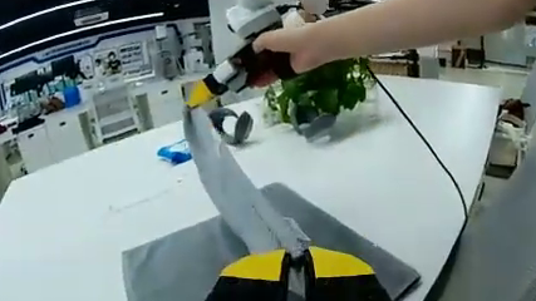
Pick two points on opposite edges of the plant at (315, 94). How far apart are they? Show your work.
True span ≈ 37.9 cm
Edge pixels: (271, 111), (370, 75)
Apparent span = √((370 - 271)² + (111 - 75)²) = 105 px
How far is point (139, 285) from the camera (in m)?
0.29
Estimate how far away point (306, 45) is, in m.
0.32
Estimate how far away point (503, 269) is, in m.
0.20
